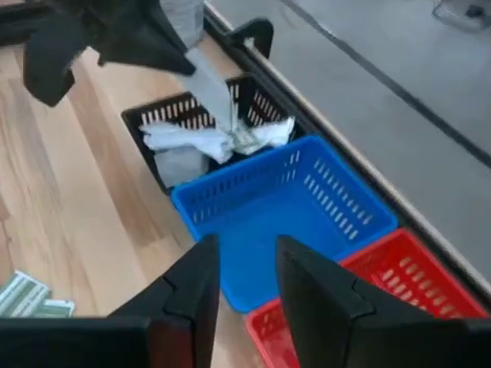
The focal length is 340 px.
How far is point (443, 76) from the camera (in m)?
2.02
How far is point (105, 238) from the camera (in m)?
0.31
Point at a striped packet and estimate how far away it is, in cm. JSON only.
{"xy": [23, 294], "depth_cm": 27.8}
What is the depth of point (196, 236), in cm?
25.3
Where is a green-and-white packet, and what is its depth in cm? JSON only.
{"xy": [56, 307], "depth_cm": 27.3}
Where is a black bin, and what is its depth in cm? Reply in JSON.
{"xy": [179, 110], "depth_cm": 35.9}
